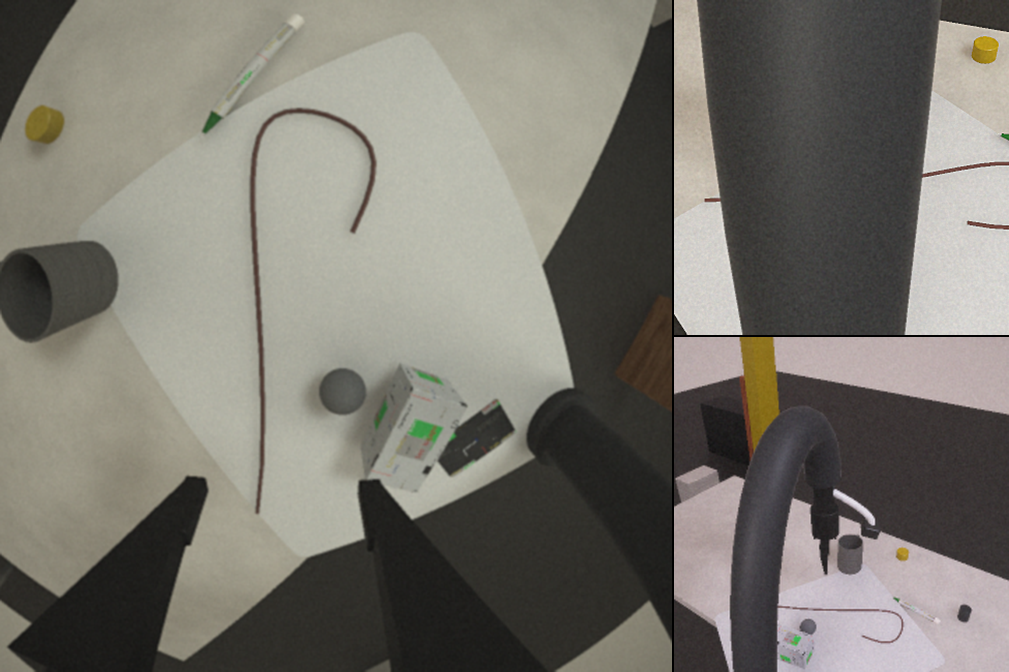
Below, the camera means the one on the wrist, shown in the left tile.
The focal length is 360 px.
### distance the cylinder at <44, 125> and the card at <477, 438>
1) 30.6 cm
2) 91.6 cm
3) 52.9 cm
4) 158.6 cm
3

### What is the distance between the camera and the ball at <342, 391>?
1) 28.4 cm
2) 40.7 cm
1

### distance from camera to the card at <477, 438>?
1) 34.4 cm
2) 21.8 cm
1

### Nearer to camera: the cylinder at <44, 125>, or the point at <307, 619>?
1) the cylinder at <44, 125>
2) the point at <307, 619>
1

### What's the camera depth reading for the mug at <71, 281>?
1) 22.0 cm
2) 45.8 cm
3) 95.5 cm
1

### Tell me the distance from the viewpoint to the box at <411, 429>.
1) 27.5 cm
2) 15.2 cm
1

